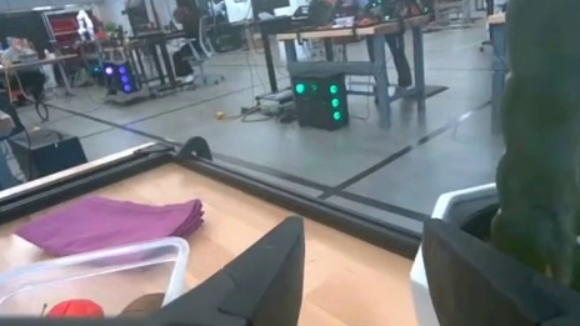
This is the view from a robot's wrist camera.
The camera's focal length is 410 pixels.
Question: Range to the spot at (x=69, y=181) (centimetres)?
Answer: 75.2

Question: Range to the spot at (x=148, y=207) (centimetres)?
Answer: 57.6

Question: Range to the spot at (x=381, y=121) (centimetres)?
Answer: 362.0

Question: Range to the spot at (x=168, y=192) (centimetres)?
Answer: 67.3

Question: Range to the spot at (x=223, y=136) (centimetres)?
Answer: 397.9

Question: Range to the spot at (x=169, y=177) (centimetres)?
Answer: 74.2

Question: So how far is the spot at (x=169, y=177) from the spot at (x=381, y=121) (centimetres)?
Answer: 308.8

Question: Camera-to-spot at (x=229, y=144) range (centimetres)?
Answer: 378.2

